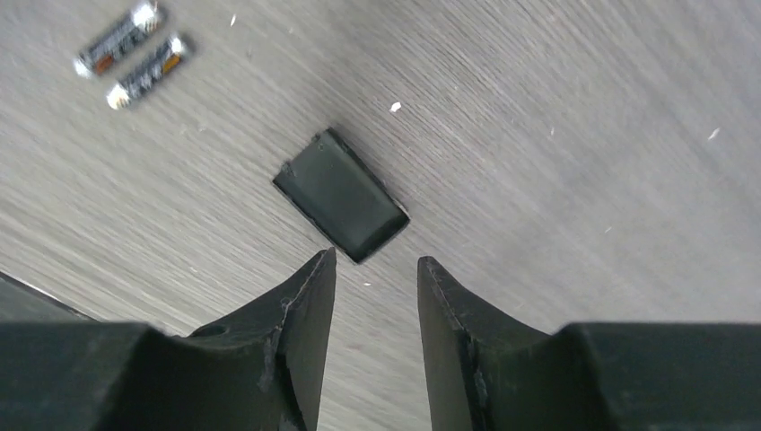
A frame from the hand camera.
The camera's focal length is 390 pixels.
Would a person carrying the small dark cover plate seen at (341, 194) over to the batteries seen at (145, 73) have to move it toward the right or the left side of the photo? Left
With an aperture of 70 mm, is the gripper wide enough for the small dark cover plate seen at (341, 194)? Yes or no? Yes
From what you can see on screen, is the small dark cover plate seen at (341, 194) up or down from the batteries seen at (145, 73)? Down
